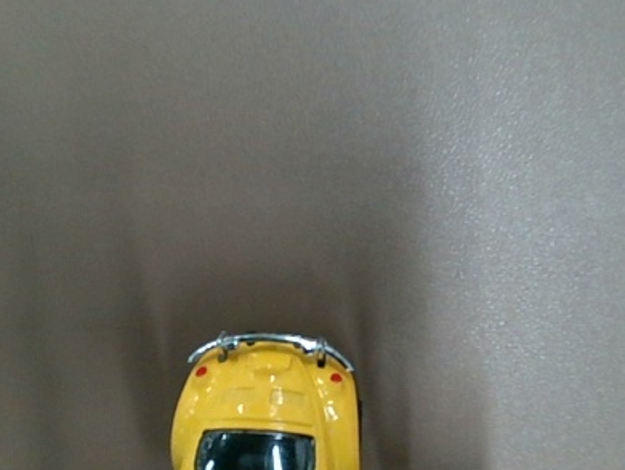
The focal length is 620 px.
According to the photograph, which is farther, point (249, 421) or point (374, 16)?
point (374, 16)

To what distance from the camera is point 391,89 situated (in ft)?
0.51

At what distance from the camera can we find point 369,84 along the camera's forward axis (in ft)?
0.51

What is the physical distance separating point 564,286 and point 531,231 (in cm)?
1.6

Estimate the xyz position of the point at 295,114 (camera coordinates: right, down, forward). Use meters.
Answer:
(-0.004, -0.029, 0.157)

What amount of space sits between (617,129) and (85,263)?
0.452ft

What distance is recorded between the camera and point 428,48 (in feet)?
0.50

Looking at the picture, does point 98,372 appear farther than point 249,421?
Yes

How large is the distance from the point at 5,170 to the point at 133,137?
36 millimetres

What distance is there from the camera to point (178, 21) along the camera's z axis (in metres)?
0.16

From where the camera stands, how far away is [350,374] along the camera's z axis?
14.8 centimetres

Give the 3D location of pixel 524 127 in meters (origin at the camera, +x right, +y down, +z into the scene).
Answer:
(0.052, -0.026, 0.152)

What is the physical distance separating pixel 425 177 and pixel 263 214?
0.136 feet

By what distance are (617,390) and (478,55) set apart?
91mm

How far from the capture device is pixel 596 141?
5.95 inches

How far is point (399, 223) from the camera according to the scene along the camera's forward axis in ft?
0.51

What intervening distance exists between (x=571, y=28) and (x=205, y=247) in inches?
4.09

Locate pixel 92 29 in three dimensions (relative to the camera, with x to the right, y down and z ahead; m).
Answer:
(-0.055, -0.051, 0.160)

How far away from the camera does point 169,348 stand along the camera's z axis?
16.2cm

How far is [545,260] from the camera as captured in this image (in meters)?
0.15

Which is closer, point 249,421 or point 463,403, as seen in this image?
point 249,421
